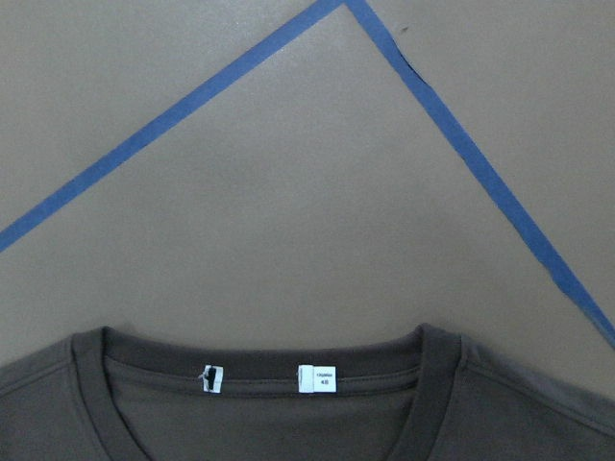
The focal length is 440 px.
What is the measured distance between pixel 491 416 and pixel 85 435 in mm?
210

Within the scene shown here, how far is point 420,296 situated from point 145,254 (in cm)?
14.9

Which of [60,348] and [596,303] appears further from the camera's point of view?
[60,348]

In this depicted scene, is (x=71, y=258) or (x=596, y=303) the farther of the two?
(x=71, y=258)

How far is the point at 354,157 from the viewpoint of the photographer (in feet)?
0.780

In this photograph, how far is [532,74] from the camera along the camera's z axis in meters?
0.232

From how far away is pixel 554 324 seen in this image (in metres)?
0.220

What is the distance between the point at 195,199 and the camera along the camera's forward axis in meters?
0.245

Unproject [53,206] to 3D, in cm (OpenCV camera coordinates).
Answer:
(-14.5, -1.3, 25.2)

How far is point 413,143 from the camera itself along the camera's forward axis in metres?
0.235

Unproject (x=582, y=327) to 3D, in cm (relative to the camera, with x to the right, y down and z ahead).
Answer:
(13.5, 4.9, 21.9)

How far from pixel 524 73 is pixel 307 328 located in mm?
176

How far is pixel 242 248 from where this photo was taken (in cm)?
24.0

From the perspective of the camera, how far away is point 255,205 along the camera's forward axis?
241mm

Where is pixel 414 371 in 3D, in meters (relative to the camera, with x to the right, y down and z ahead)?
(0.053, 0.072, 0.224)

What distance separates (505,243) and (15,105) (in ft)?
0.939

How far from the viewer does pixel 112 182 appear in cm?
25.0

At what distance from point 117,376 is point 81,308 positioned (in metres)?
0.043

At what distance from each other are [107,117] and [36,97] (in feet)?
0.151

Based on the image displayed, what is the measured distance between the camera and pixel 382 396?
0.738 feet
